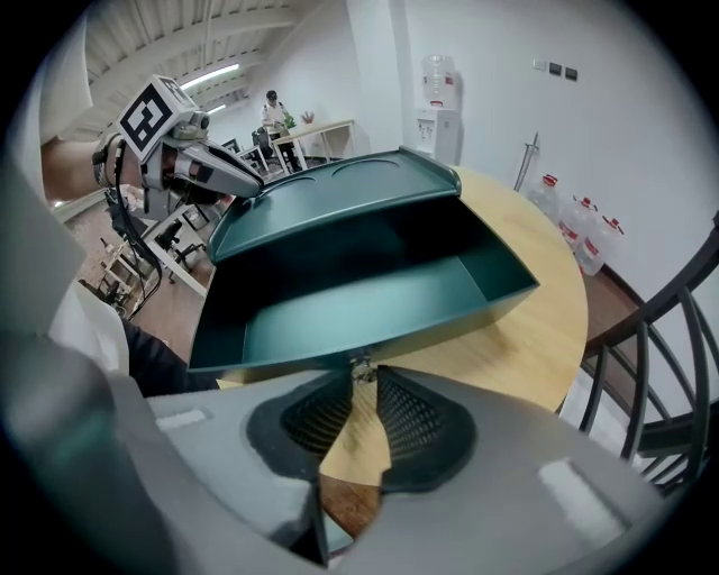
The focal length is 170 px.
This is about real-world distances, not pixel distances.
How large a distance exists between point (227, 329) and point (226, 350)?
0.89 inches

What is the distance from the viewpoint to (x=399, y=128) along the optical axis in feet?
4.273

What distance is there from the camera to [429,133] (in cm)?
108.0

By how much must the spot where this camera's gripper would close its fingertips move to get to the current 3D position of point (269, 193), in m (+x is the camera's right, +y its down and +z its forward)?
(-0.117, -0.168, 0.076)

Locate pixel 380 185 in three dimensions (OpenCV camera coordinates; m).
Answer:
(0.014, -0.096, 0.150)

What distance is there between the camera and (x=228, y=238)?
0.143 metres

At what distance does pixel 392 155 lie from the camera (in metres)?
0.199

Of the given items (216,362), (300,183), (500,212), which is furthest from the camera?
(500,212)

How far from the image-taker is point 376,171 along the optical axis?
172mm

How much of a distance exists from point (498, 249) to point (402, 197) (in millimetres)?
96

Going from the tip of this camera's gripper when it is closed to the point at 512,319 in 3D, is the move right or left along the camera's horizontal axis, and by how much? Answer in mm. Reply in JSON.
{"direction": "right", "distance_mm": 150}

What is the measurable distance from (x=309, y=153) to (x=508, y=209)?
13.243 ft

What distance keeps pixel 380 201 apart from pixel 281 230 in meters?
0.088

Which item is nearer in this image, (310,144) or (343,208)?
(343,208)

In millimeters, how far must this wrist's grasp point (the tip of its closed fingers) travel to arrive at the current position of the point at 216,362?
134

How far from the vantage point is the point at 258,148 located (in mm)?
3161

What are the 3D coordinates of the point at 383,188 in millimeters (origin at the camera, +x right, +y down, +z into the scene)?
(16, -91, 147)

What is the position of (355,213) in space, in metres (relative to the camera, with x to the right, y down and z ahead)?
(-0.009, -0.059, 0.135)

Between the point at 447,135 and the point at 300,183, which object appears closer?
the point at 300,183

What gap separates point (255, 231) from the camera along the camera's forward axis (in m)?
0.139

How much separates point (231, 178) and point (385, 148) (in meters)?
2.048

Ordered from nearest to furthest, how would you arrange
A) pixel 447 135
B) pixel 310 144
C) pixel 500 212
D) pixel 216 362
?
pixel 216 362, pixel 500 212, pixel 447 135, pixel 310 144

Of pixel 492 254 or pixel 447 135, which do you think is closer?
pixel 492 254

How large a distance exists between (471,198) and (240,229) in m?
0.354

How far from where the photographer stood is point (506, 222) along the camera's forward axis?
0.210 meters

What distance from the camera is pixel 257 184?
0.171m
